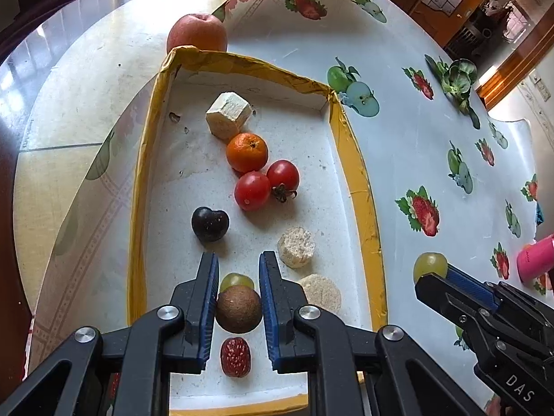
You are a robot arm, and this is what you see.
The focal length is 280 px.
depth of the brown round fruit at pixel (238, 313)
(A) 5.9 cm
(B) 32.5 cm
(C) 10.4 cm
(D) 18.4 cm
C
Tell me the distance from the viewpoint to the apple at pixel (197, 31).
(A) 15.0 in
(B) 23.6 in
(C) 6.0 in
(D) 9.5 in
D
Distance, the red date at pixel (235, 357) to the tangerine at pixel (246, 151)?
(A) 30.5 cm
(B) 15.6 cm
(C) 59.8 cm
B
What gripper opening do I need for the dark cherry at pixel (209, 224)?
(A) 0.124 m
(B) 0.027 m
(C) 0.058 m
B
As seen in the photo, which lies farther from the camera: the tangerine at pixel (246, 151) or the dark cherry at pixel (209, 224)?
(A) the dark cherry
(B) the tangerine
B
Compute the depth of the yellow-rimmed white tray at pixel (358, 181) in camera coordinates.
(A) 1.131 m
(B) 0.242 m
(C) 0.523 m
B
